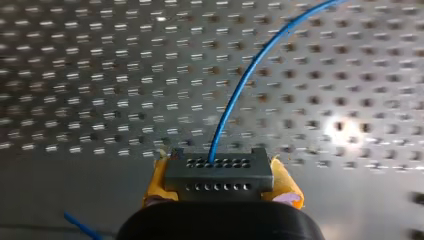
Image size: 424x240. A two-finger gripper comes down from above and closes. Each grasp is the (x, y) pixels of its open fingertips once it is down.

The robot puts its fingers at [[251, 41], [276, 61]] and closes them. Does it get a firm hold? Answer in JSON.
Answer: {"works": true}

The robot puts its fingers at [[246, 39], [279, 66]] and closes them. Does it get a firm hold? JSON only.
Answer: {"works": true}

